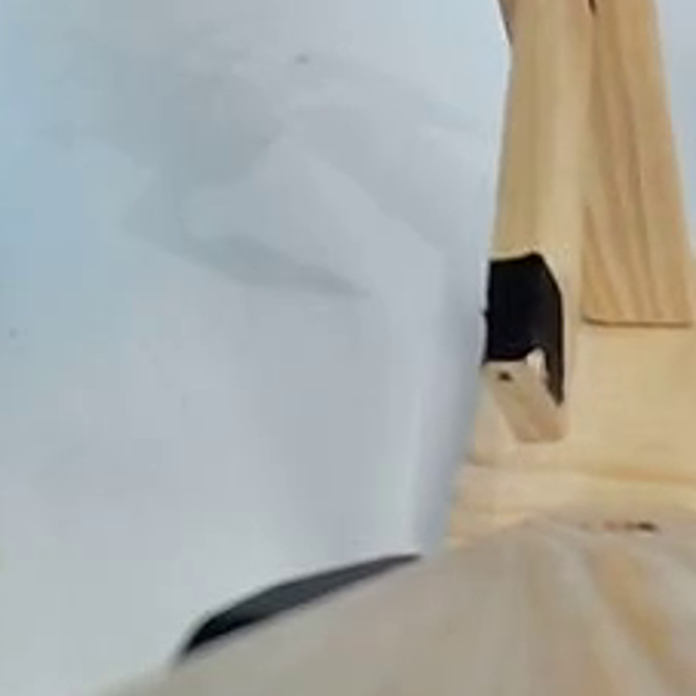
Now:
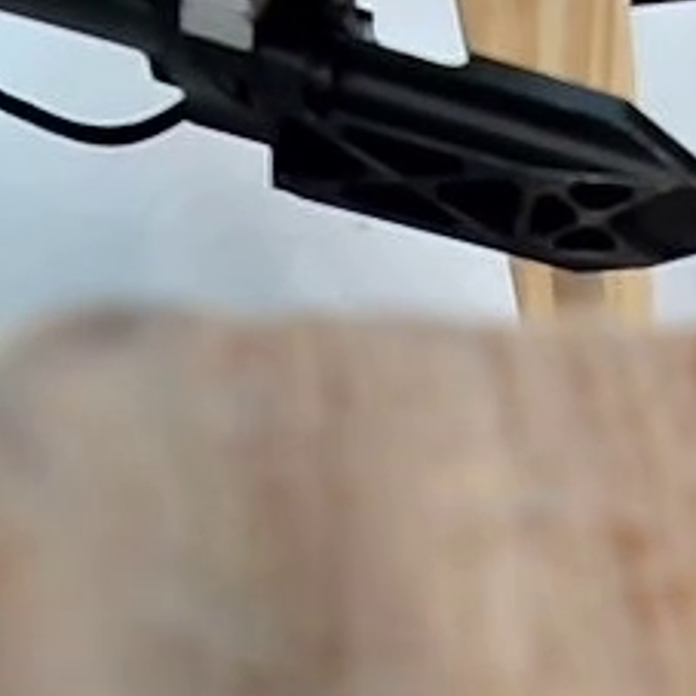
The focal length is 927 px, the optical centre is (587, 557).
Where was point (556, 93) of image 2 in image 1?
out of view
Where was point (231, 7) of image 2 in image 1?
out of view
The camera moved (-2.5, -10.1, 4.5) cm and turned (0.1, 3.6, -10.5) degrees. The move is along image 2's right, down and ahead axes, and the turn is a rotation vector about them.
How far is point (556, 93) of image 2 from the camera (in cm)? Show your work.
In image 1: out of view, so can't triangulate
Depth by eye ≈ 13.7 cm
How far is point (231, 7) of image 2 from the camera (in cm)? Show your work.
In image 1: out of view, so can't triangulate
Depth by eye ≈ 12.5 cm
